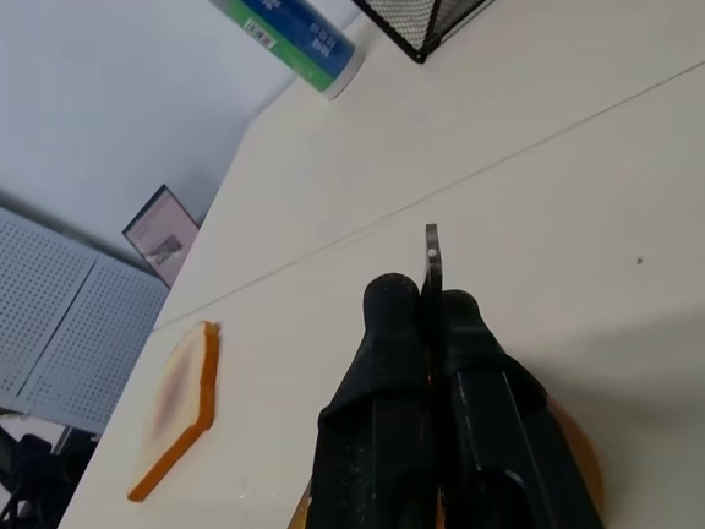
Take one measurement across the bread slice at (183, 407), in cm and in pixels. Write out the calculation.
Physical size ≈ 13.9 cm
Endpoints: (154, 487), (215, 324)
Size in the image = sqrt((215 - 154)^2 + (487 - 324)^2) = 174 px
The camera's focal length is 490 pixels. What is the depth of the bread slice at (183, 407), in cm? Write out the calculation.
Distance = focal length * physical size / size in the image = 490 * 13.9 / 174 = 39.1 cm
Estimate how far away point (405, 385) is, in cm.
6.5
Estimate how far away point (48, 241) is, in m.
1.29
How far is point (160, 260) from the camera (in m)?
1.19
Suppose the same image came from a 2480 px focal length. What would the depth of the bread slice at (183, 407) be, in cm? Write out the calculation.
Distance = focal length * physical size / size in the image = 2480 * 13.9 / 174 = 198.1 cm
